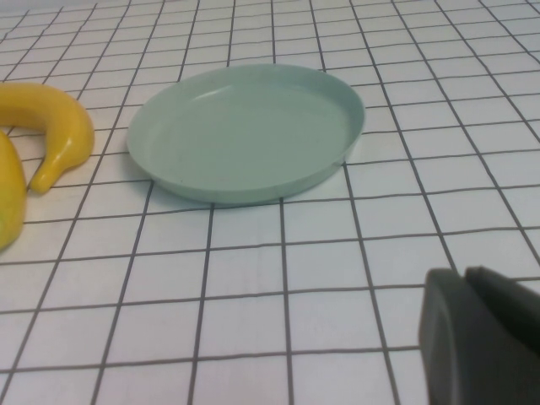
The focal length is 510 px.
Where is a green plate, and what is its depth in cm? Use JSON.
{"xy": [256, 132], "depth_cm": 41.5}
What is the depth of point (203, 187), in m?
0.362
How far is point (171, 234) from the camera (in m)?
0.331
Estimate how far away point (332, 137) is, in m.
0.401
